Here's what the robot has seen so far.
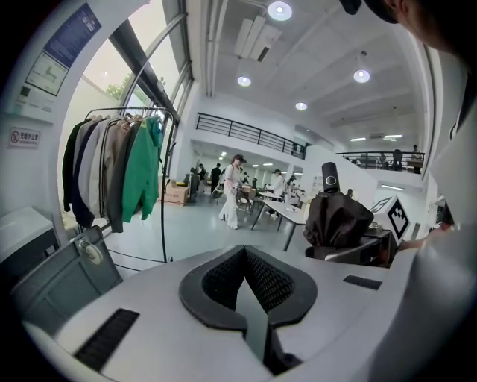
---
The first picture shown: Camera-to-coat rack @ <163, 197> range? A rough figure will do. 80 cm
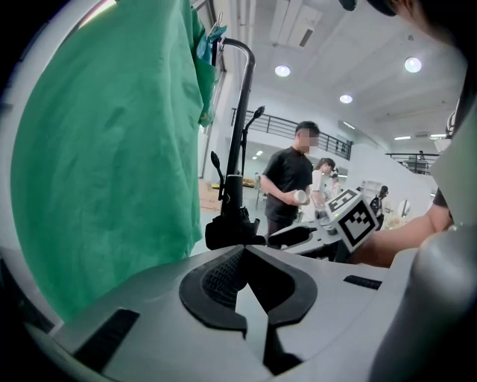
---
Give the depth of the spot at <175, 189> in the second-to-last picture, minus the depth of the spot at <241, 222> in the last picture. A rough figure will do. 277 cm
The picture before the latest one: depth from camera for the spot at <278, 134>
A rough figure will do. 560 cm
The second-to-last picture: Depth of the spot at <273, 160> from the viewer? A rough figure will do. 593 cm
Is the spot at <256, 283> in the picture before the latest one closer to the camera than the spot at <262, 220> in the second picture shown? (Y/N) Y
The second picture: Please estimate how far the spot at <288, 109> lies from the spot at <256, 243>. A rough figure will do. 578 cm
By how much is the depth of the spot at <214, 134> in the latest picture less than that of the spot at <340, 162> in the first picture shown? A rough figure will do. 97 cm
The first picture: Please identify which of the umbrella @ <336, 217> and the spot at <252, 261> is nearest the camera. the spot at <252, 261>
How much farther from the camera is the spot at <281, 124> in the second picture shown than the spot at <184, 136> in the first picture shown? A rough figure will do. 61 cm
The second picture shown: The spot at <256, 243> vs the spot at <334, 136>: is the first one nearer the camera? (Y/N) Y
